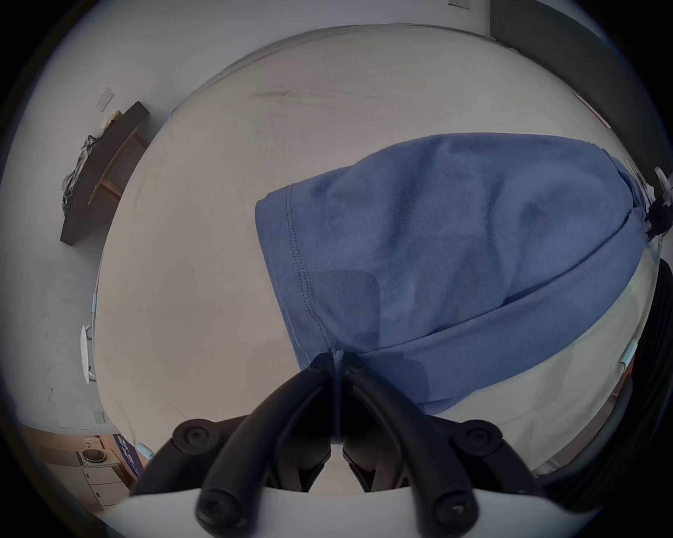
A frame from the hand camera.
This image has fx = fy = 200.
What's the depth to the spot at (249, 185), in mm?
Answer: 161 mm
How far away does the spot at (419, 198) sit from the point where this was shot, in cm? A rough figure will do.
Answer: 11 cm
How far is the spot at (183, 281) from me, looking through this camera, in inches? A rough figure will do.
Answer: 6 in
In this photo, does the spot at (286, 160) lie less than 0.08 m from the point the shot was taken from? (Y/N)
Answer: N
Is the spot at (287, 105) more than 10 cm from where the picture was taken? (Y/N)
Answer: Y
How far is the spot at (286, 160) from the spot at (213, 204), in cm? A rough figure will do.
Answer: 8 cm
